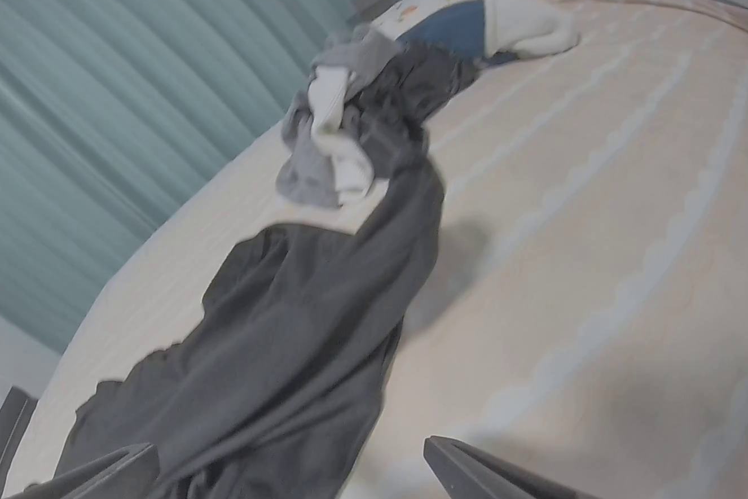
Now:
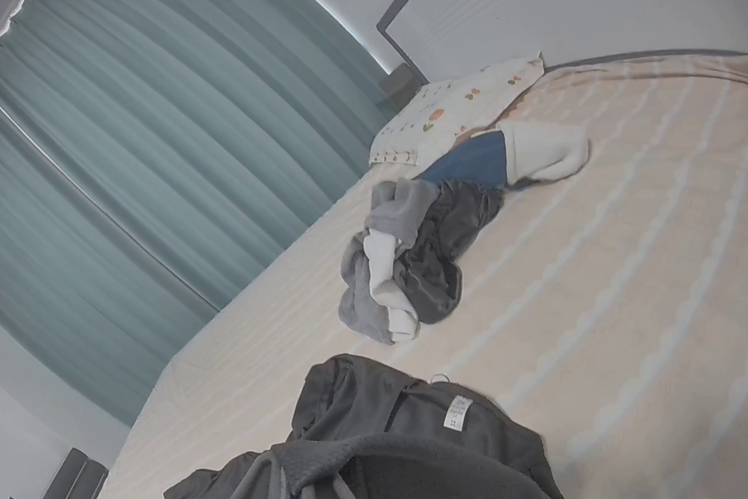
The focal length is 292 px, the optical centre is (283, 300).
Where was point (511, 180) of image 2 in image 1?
[490, 49]
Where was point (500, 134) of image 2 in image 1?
[479, 0]
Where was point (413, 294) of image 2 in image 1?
[368, 143]
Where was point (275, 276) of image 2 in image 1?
[218, 184]
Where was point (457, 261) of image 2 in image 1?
[424, 123]
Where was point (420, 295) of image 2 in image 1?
[376, 143]
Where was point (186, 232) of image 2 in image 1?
[127, 143]
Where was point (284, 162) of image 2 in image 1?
[239, 70]
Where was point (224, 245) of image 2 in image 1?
[168, 159]
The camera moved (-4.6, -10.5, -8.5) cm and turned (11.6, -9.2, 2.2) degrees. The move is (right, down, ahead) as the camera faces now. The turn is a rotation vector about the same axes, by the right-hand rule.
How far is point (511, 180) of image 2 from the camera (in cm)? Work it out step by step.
Match in image 1: (490, 49)
Lens distortion: too large to triangulate
Depth by eye ≈ 35.9 cm
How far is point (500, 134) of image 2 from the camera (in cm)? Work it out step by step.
Match in image 1: (479, 0)
Lens distortion: too large to triangulate
Depth by eye ≈ 34.0 cm
